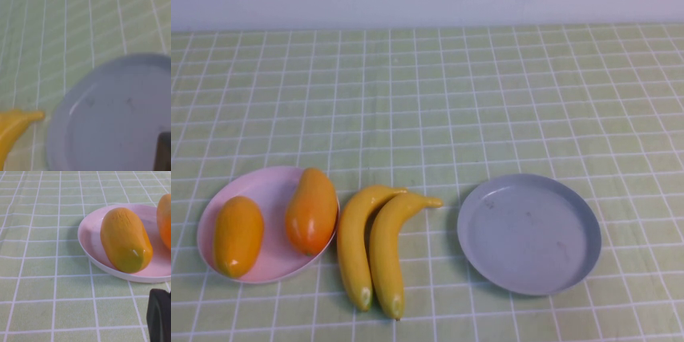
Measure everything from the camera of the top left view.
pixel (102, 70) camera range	19.0 in
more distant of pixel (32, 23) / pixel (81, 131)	pixel (32, 23)
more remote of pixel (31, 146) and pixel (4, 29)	pixel (4, 29)
